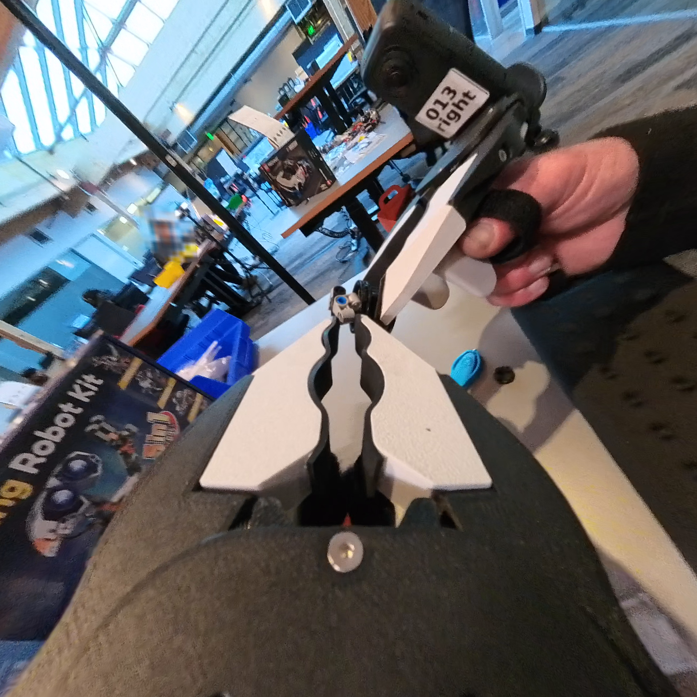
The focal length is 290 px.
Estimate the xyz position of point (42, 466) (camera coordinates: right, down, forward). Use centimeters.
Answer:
(-26.5, 10.2, 25.3)

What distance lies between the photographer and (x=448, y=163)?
0.18 meters

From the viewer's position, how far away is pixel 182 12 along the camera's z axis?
4.62 meters

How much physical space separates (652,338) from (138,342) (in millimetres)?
2622

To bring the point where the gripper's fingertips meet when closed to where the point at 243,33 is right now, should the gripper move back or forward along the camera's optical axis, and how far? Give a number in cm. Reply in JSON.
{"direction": "forward", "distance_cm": 471.2}

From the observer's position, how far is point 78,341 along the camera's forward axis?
16.333ft

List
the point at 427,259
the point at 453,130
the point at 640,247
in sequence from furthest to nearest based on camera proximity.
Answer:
the point at 453,130 → the point at 640,247 → the point at 427,259

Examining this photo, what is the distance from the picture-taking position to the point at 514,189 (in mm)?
153

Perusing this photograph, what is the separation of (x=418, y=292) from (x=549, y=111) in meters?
2.56

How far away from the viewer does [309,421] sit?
0.08 meters

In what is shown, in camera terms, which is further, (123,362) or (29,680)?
(123,362)

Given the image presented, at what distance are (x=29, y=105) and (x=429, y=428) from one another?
25.759 ft

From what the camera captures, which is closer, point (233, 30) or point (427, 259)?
point (427, 259)

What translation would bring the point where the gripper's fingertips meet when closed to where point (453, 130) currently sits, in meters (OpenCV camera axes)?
(0.075, -0.140, 0.057)

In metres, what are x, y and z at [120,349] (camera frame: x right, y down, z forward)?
(-0.274, 0.002, 0.352)

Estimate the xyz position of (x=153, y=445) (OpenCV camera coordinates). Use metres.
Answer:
(-0.223, 0.111, 0.333)

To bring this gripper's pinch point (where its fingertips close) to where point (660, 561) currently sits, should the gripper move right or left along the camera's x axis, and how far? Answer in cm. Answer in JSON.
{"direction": "right", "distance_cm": 15.7}

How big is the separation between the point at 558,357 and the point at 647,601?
14.0 centimetres

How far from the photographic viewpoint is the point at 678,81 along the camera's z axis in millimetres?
1375

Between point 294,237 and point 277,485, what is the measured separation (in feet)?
13.53

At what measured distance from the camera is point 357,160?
1.43 m

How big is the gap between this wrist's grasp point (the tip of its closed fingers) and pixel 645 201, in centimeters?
18.6

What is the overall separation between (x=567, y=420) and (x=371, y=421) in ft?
0.65

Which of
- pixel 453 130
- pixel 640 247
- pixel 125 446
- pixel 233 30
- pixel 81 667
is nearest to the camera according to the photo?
pixel 81 667

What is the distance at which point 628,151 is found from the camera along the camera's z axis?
16.1 cm

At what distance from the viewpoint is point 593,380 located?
0.641 feet

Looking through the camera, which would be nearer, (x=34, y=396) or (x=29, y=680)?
(x=29, y=680)
